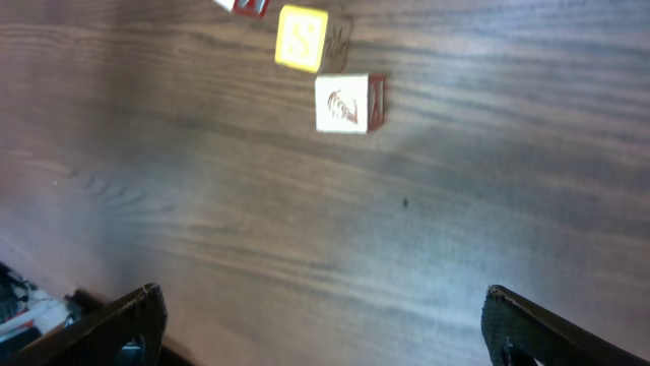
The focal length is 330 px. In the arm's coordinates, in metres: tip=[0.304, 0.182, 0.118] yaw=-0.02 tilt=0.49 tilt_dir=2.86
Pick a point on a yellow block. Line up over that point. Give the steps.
Yellow block: pixel (303, 20)
Spot straight below the gripper: (416, 183)
Error right in the image ≈ -0.061 m
Error up in the image ≈ 0.090 m
Image right, in the arm's axes = (cos(yaw), sin(yaw)) = (cos(-0.02), sin(-0.02)) = (1.000, -0.020)
Image up, in the arm's axes = (-sin(yaw), cos(yaw)) = (0.020, 1.000)
Move = error right × image right + error up × image up = -0.061 × (1.000, -0.020) + 0.090 × (0.020, 1.000) = (-0.059, 0.091) m
Goal = tip + move = (0.304, 0.182) + (-0.059, 0.091) = (0.245, 0.273) m
Length of the move = √((-0.059)² + 0.091²) = 0.108 m
Lined up to begin with (within 0.02 m)? 0.108 ≥ 0.02, so no
